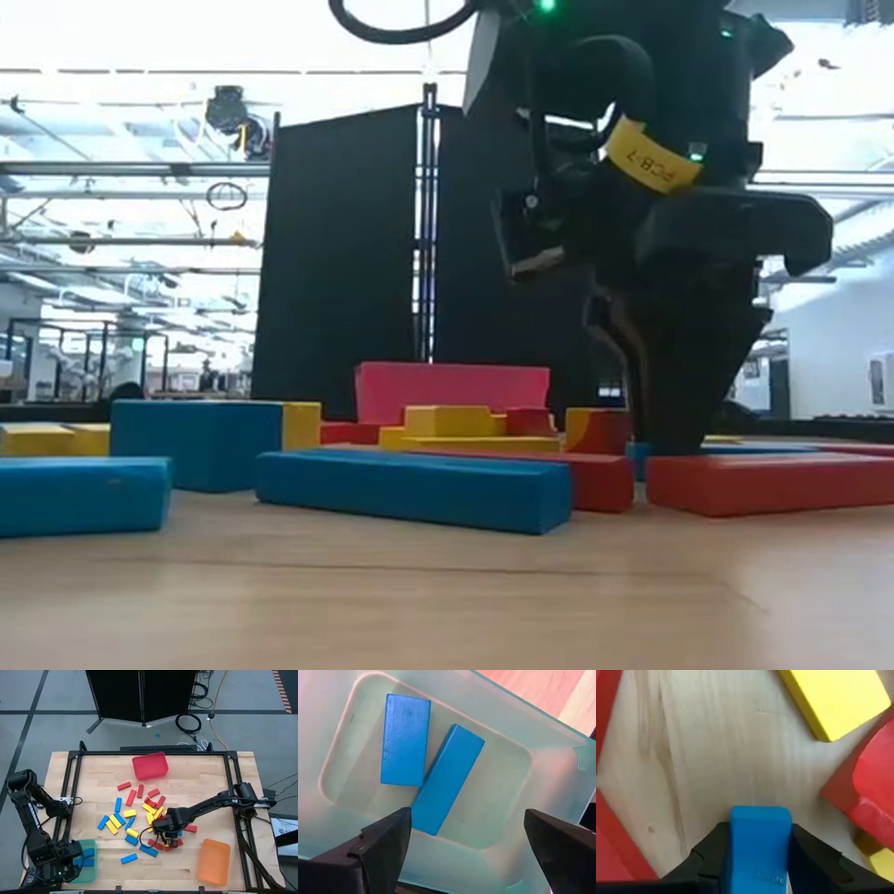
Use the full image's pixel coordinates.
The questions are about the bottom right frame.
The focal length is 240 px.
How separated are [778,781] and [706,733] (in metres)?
0.034

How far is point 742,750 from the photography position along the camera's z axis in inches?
3.73

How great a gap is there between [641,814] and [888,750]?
0.331 ft

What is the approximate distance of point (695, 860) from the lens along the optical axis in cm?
6.9

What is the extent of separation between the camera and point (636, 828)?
0.333 feet

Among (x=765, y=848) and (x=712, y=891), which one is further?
(x=765, y=848)

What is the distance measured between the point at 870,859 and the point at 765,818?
0.148 ft

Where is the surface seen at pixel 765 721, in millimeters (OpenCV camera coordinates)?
(8, -23, 93)

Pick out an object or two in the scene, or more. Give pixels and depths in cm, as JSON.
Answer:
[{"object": "blue block", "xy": [757, 835], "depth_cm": 9.2}]

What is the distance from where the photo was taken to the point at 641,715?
0.091m

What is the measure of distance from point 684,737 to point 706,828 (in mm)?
39

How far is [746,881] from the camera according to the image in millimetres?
96

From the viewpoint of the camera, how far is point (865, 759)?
9.1 cm

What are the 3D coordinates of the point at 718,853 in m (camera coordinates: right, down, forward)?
(-0.008, 0.022, 0.074)

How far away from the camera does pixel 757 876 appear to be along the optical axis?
0.314ft

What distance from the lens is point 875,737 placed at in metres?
0.091

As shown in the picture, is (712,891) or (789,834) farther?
(789,834)
